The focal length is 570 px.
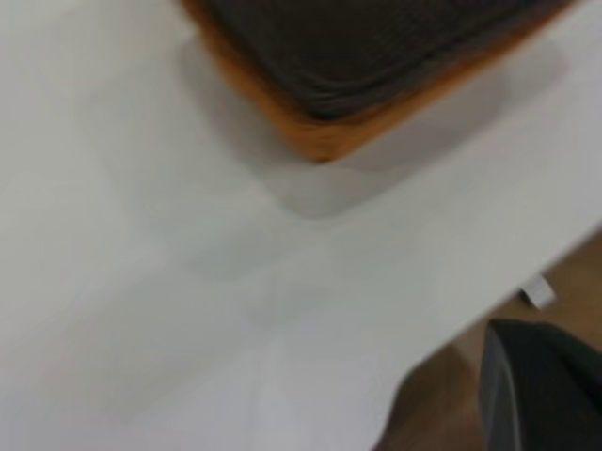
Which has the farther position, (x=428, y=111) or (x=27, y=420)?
(x=428, y=111)

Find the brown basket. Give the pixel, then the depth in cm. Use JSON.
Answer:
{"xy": [320, 140], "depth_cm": 39.7}

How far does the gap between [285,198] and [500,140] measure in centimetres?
18.8

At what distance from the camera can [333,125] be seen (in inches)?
14.98

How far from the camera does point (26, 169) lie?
0.42 metres

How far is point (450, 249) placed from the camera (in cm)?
42.9

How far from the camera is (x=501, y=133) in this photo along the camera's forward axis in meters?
0.48

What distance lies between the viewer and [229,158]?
1.459 feet

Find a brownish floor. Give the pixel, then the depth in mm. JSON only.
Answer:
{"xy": [564, 282], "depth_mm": 1455}

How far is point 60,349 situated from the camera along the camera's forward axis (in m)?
0.37

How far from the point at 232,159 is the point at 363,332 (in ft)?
0.54

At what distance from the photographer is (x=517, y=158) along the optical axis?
471 mm

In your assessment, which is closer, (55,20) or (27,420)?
(27,420)

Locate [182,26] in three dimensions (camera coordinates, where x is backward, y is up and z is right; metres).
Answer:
(-0.496, 0.176, -0.107)

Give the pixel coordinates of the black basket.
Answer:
(377, 46)

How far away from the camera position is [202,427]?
1.164 feet

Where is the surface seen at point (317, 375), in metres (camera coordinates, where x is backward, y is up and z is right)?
(-0.378, -0.094, 0.007)

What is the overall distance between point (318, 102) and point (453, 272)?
0.526ft

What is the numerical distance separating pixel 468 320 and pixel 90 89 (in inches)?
13.33
